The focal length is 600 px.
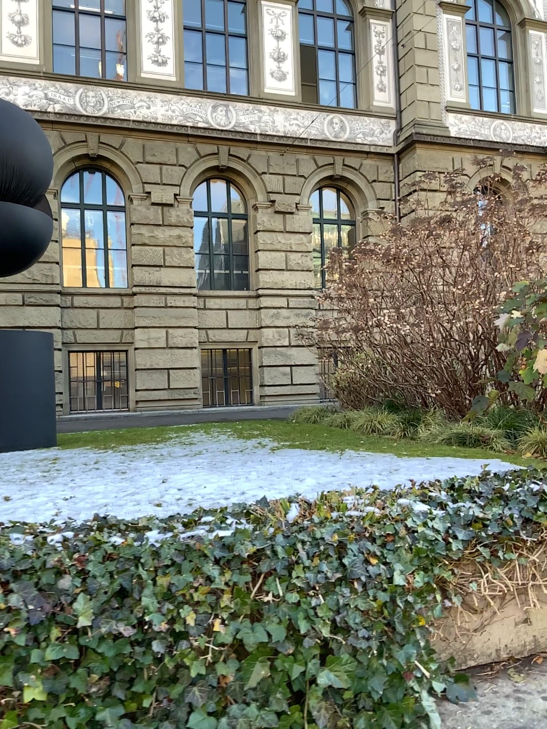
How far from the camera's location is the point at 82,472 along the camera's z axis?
14.0 ft

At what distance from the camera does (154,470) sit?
427 cm

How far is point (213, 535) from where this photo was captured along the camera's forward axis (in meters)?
2.00

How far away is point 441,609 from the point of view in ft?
6.89

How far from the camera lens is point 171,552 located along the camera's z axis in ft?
6.15

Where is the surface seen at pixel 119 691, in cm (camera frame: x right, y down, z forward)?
(-41, 91, 164)

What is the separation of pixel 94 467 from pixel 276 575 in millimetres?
3052

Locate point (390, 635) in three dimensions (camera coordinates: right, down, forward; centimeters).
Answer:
(36, 85, 184)

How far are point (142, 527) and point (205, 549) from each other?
249mm

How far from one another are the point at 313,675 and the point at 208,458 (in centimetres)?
319

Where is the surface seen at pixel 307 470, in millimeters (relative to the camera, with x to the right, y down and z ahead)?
(242, 776, 4137)

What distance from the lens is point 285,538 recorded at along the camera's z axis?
78.8 inches

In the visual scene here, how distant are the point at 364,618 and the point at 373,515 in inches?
16.9

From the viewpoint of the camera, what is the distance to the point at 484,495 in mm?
2432

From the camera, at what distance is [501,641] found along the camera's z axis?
7.37ft

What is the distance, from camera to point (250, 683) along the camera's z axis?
1.72 meters

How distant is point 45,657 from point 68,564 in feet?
0.82
